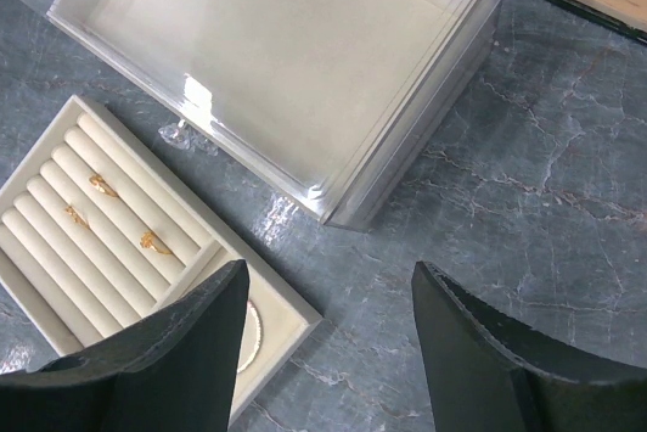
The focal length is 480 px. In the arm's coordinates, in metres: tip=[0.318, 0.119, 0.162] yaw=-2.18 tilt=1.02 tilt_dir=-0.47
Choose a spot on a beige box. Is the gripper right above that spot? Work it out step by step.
Beige box: pixel (96, 239)
Where the gripper would land: (386, 272)
Offset right in the picture ≈ -0.197 m
Offset up in the picture ≈ 0.024 m
Picture right, in the arm's axes = (cos(yaw), sin(yaw)) = (cos(-2.18), sin(-2.18)) = (-0.572, -0.820)
Picture up, in the arm's axes = (-sin(yaw), cos(yaw)) = (0.820, -0.572)
Move = offset right × picture right + offset up × picture up = -0.197 × (-0.572, -0.820) + 0.024 × (0.820, -0.572) = (0.132, 0.148) m
Target = tip + move = (0.318, 0.119) + (0.132, 0.148) = (0.450, 0.267) m
Length of the move = √(0.132² + 0.148²) = 0.198 m
Lined up (within 0.02 m)? 0.198 ≥ 0.02, so no
